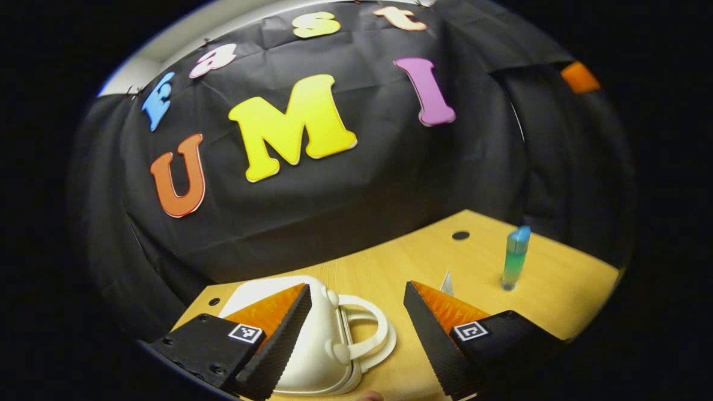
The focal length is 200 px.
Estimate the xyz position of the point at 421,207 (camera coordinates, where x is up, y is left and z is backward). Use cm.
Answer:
(-2.4, -20.2, -57.0)

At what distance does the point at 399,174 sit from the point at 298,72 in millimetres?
484

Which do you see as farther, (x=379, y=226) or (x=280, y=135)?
(x=379, y=226)

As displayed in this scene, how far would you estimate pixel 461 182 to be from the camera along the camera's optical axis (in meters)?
0.58

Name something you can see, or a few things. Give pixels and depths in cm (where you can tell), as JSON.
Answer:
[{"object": "blue-green skin care bottle", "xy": [515, 257], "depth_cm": 18.6}, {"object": "small white suitcase", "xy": [319, 340]}, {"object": "wooden table", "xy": [397, 268], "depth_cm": 42.9}]

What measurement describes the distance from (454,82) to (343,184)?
59.2 centimetres

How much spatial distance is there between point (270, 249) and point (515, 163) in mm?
966

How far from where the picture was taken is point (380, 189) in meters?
0.54

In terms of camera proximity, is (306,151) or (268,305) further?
(306,151)

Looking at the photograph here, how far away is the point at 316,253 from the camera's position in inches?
21.41

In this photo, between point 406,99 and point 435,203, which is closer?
point 406,99

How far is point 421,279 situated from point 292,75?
0.72 meters

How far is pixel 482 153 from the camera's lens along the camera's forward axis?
1.821 feet

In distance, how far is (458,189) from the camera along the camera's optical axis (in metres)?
0.58

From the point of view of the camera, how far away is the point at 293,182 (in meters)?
0.50

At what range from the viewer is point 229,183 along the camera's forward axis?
0.47 meters

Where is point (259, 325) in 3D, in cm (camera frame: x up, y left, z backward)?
(-7.4, 5.1, -6.9)

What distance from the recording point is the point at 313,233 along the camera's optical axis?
0.53 meters
